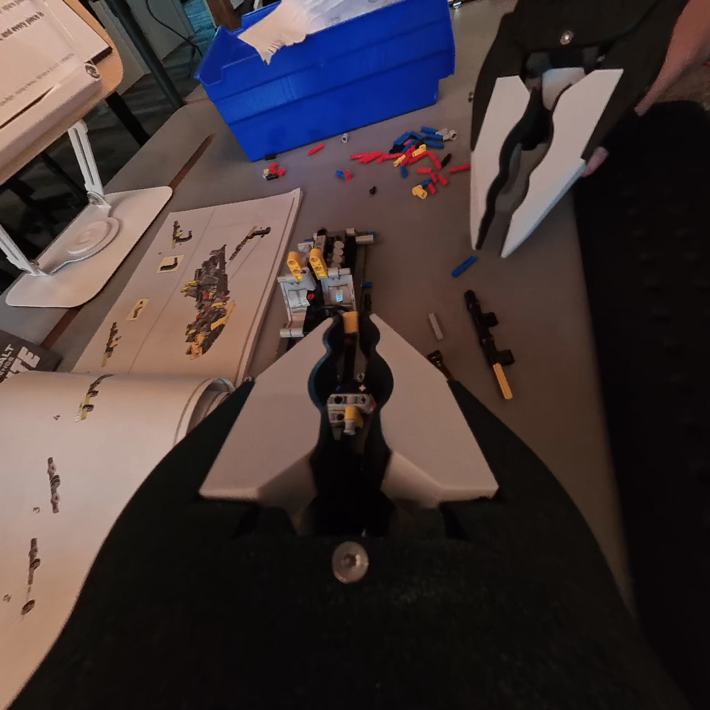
Length of the straight line joining the surface at <612, 330> and the surface at <14, 194>, in m?
=> approx. 3.206 meters
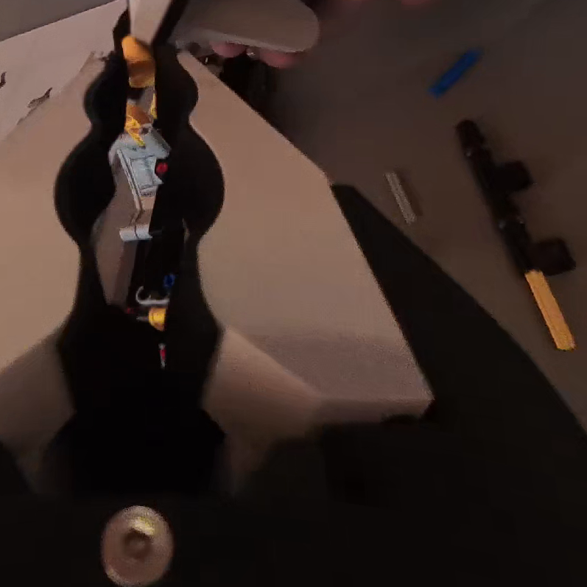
Length of the straight line joining the surface at <88, 209> and the surface at <402, 501>, in m?
=> approx. 0.058 meters
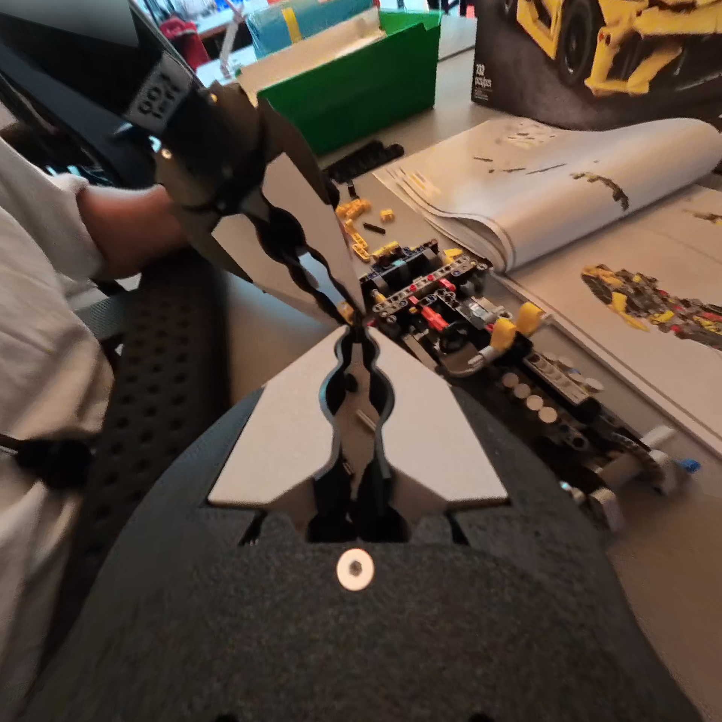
Length of the straight line joining the surface at <644, 361> and the surface at <427, 109>, in m?
=> approx. 0.517 meters
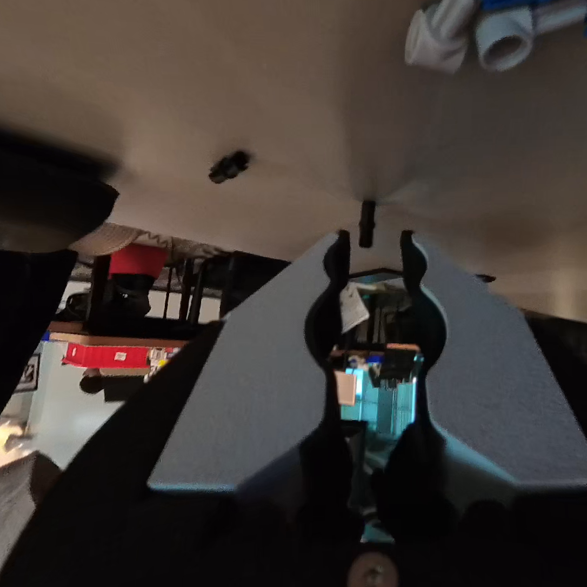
Length of the straight line joining the surface at <369, 364> and the surface at <248, 83>, in m?
=> approx. 4.103 meters
